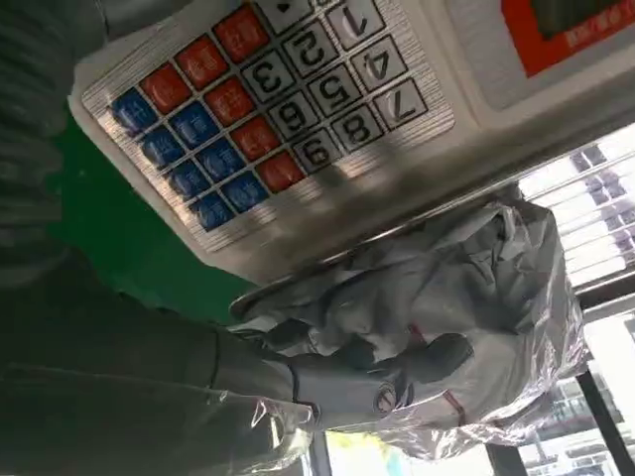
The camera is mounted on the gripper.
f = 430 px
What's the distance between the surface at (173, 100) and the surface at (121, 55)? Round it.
2 centimeters.
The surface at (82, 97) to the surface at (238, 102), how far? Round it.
6 centimeters.
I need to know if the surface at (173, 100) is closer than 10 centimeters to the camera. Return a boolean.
False
